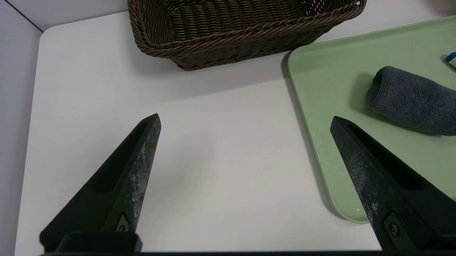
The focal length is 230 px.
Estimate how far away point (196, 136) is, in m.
0.34
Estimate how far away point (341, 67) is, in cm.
36.1
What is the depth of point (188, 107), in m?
0.36
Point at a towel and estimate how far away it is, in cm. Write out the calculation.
Pixel: (413, 100)
Edges: (406, 128), (423, 77)
Size in pixels = √((423 - 406)² + (128 - 77)²) = 54 px
True size ≈ 6.9 cm
Distance = focal length · true size / size in pixels = 230 · 6.9 / 54 = 29.4 cm
